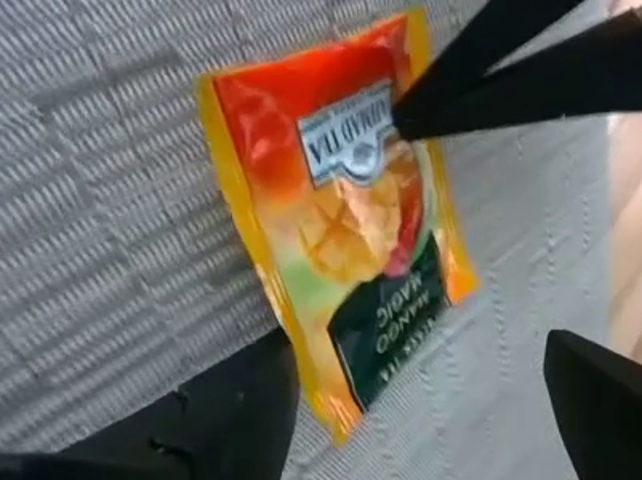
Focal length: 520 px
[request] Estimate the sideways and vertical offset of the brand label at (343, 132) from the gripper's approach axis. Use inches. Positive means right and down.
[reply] (-0.8, -1.8)
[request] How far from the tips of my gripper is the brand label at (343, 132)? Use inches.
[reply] 2.0
